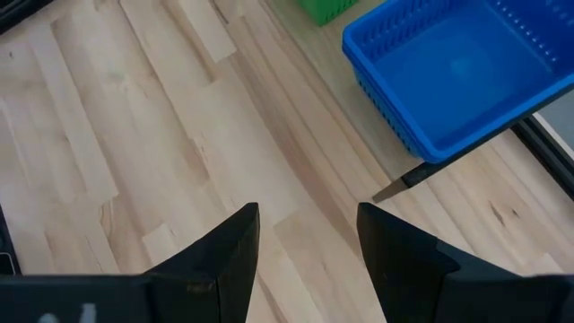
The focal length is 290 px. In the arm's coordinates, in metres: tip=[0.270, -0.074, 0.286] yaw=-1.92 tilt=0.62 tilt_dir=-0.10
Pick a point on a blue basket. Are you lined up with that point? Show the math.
Blue basket: pixel (461, 62)
Where the gripper would land if lowered straight down: (330, 229)
Error right in the picture ~ 0.118 m
Error up in the picture ~ 0.135 m
Picture right, in the arm's axes = (cos(yaw), sin(yaw)) = (cos(-1.92), sin(-1.92)) = (-0.342, -0.940)
Picture up, in the arm's axes = (-sin(yaw), cos(yaw)) = (0.940, -0.342)
Move = error right * picture right + error up * picture up = 0.118 * (-0.342, -0.940) + 0.135 * (0.940, -0.342) = (0.087, -0.157) m
Target = tip + move = (0.270, -0.074) + (0.087, -0.157) = (0.357, -0.231) m
Distance to move = sqrt(0.087**2 + (-0.157)**2) = 0.179 m
Lined up (within 0.02 m)? 0.179 >= 0.02, so no
